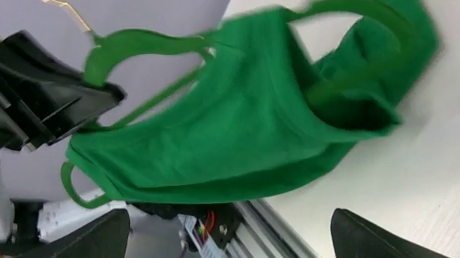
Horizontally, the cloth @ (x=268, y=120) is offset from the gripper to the right.
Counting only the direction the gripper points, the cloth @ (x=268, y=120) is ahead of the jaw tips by 14cm.
